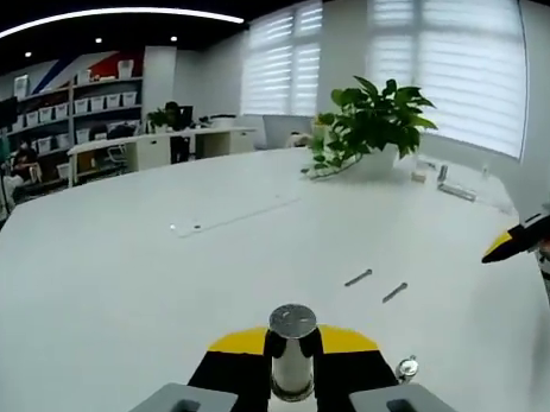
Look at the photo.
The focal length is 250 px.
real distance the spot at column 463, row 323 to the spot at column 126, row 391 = 35.2 cm
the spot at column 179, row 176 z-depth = 76.5 cm
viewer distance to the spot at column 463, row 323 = 20.8 cm
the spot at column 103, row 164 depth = 367.1 cm
